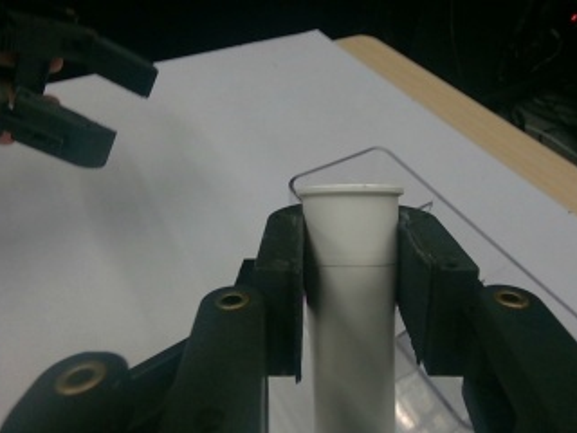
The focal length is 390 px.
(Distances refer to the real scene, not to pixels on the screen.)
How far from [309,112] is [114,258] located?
0.779ft

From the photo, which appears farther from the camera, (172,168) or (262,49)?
(262,49)

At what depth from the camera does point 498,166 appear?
35.6 centimetres

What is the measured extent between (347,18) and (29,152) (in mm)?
1099

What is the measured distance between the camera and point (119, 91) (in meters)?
0.424

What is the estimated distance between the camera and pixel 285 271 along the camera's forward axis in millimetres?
69

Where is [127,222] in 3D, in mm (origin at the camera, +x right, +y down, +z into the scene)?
(-120, 5, 300)

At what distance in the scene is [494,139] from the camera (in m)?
0.418

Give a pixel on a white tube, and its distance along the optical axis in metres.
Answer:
[352,296], 0.077 metres

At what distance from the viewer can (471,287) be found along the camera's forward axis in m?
0.068

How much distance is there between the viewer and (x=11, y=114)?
181mm

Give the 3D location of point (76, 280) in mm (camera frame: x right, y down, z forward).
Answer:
(-138, 42, 266)

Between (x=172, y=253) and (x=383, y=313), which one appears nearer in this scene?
(x=383, y=313)

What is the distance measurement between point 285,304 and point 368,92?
16.18 inches

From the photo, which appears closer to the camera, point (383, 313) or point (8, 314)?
point (383, 313)

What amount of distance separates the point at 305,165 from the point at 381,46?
0.325 m

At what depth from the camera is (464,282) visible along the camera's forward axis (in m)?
0.068

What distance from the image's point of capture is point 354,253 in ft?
0.252

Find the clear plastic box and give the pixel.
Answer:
(511, 271)
